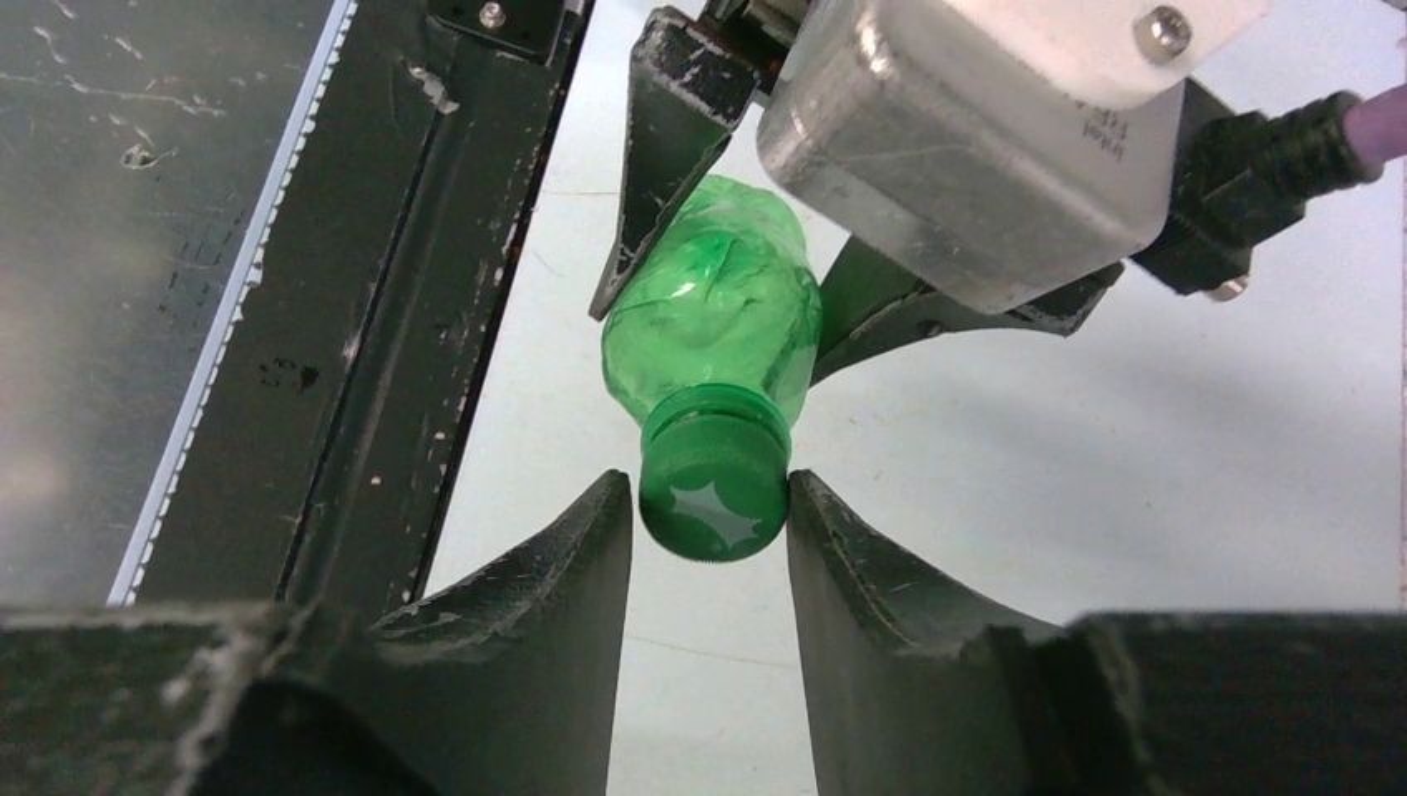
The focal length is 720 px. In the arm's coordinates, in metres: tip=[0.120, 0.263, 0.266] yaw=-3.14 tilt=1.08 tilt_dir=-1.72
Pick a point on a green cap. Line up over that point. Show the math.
Green cap: at (715, 443)
Where the gripper would land: (706, 484)
Offset right in the image: about -0.001 m
Offset up in the image: about 0.007 m
Image right, in the arm's axes = (cos(yaw), sin(yaw)) = (cos(-3.14), sin(-3.14)) = (-1.000, -0.002)
Image up, in the arm's axes = (-sin(yaw), cos(yaw)) = (0.002, -1.000)
Move = offset right * image right + offset up * image up = -0.001 * (-1.000, -0.002) + 0.007 * (0.002, -1.000) = (0.001, -0.007) m
New position = tip + move = (0.120, 0.263) + (0.001, -0.007) = (0.121, 0.256) m
Distance to move = sqrt(0.001^2 + (-0.007)^2) = 0.007 m
Already lined up (within 0.02 m)? 0.007 < 0.02, so yes
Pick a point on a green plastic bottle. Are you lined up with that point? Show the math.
Green plastic bottle: at (710, 339)
Where the gripper would land: (706, 484)
Offset right in the image: about 0.006 m
Offset up in the image: about 0.036 m
Image right, in the arm's axes = (cos(yaw), sin(yaw)) = (cos(-3.14), sin(-3.14)) = (-1.000, -0.002)
Image up, in the arm's axes = (-sin(yaw), cos(yaw)) = (0.002, -1.000)
Move = offset right * image right + offset up * image up = 0.006 * (-1.000, -0.002) + 0.036 * (0.002, -1.000) = (-0.006, -0.036) m
New position = tip + move = (0.120, 0.263) + (-0.006, -0.036) = (0.114, 0.227) m
Distance to move = sqrt((-0.006)^2 + (-0.036)^2) = 0.036 m
Lined up (within 0.02 m)? 0.036 >= 0.02, so no
